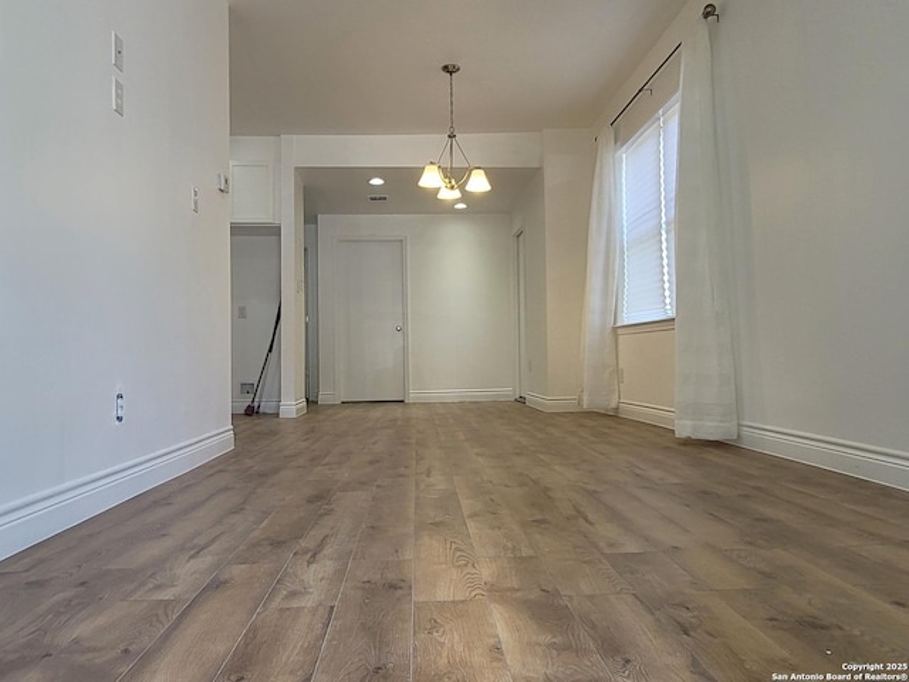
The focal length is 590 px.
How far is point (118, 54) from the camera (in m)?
2.055
